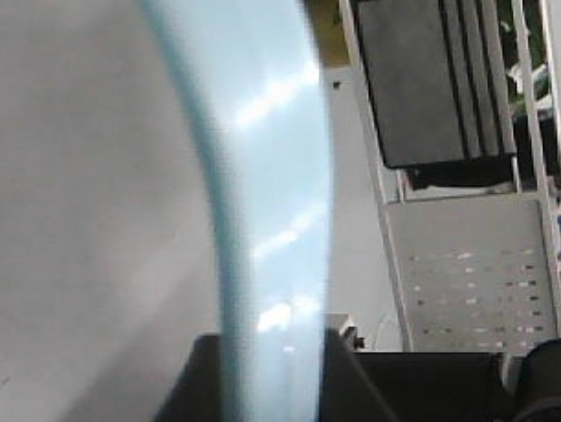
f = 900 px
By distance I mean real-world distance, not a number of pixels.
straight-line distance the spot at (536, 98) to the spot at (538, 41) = 13 centimetres
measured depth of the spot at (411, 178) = 215 centimetres
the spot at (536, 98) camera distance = 199 centimetres
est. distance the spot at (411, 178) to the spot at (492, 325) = 40 centimetres
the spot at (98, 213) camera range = 168 centimetres
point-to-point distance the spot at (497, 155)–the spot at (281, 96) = 200 centimetres
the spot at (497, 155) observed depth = 201 centimetres
